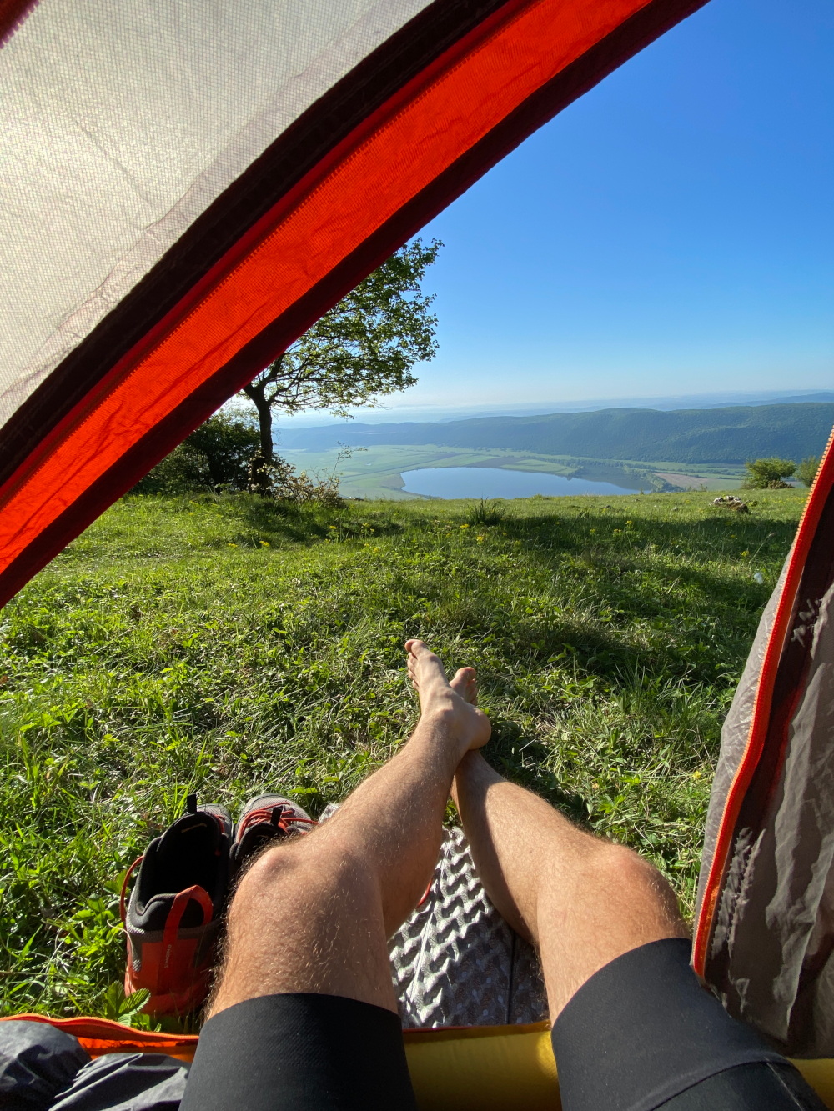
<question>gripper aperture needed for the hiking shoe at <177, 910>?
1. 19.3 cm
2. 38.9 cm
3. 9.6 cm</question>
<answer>3.</answer>
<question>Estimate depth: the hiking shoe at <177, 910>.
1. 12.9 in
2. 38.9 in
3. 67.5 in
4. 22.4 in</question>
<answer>4.</answer>
